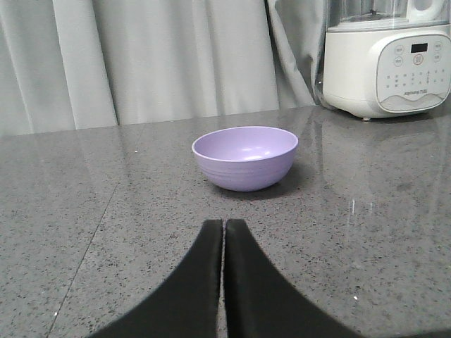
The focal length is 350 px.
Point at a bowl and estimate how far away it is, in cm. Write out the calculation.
Pixel: (261, 163)
Endpoints: (195, 158), (293, 158)
Size in the image = 293 - 195 = 98 px
Actual size ~ 11.6 cm
Distance = focal length * actual size / size in the image = 350 * 11.6 / 98 = 41.4 cm
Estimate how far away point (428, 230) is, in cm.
34.2
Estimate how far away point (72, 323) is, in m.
0.27
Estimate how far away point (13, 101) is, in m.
0.80
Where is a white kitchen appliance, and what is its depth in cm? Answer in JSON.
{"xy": [387, 49], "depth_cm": 60.8}
